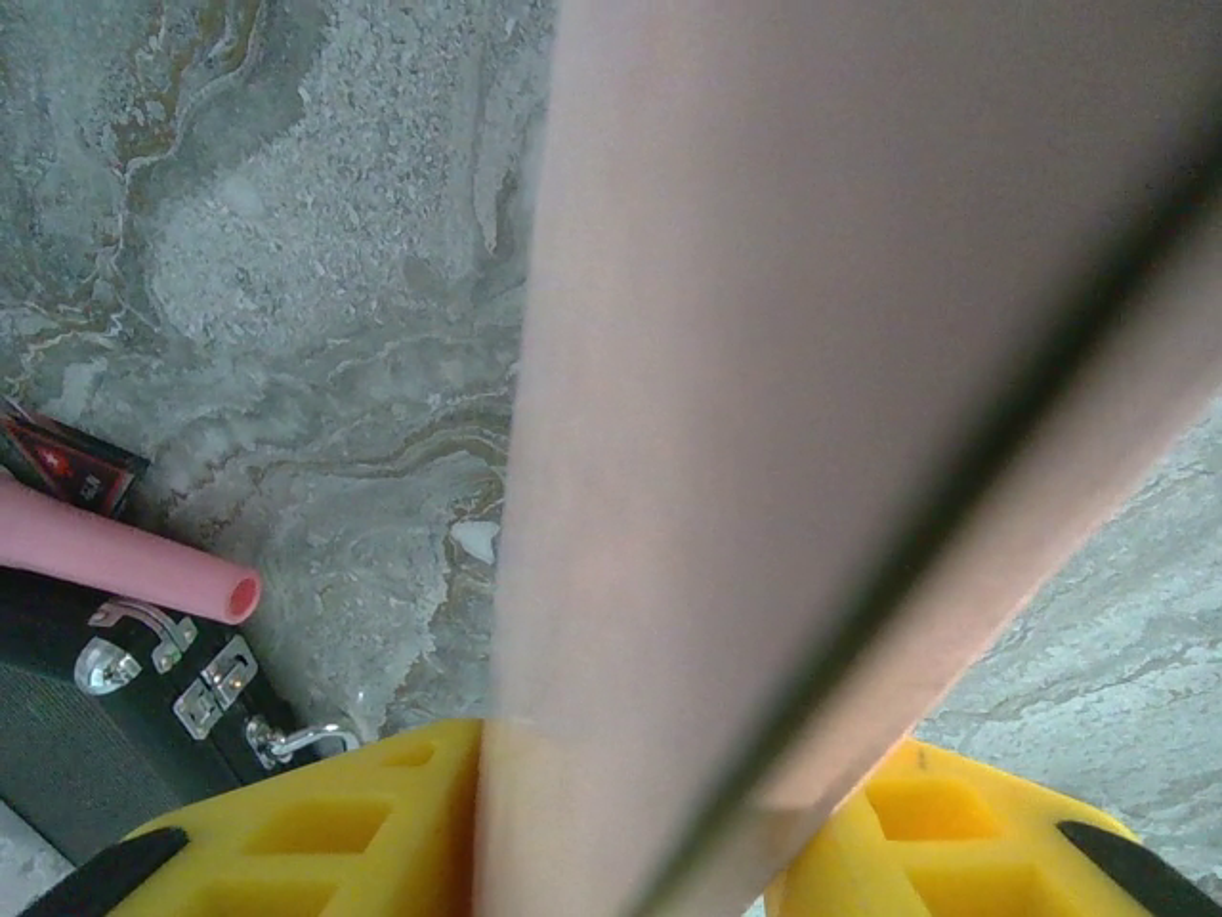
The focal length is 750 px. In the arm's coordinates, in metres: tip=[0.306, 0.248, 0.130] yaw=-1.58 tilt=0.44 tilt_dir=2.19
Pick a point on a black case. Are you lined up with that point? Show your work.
Black case: at (121, 726)
Spot straight below the gripper: (788, 316)
Offset right in the image ≈ -0.230 m
Offset up in the image ≈ -0.185 m
Image right, in the arm's axes = (cos(yaw), sin(yaw)) = (cos(-1.58), sin(-1.58)) = (-0.009, -1.000)
Image up, in the arm's axes = (-sin(yaw), cos(yaw)) = (1.000, -0.009)
Move = offset right × image right + offset up × image up = -0.230 × (-0.009, -1.000) + (-0.185) × (1.000, -0.009) = (-0.183, 0.232) m
Target = tip + move = (0.306, 0.248) + (-0.183, 0.232) = (0.123, 0.480) m
Length of the move = √((-0.183)² + 0.232²) = 0.295 m
Lined up (within 0.02 m)? 0.295 ≥ 0.02, so no
